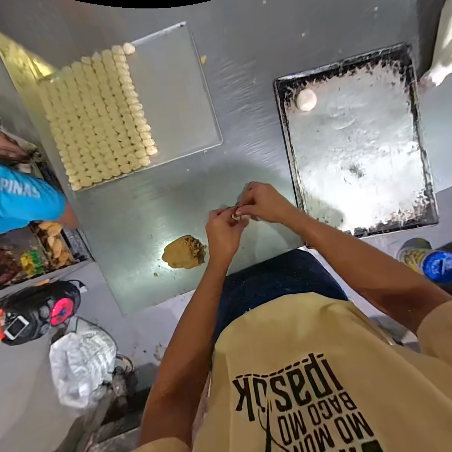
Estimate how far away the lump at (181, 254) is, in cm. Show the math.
Endpoints: (162, 254), (205, 254)
True span ≈ 12.4 cm
Span in pixels = 205 - 162 = 43 px
Focal length ≈ 210 px
Distance from the camera = focal length * true span / span in pixels = 210 * 12.4 / 43 = 60.6 cm
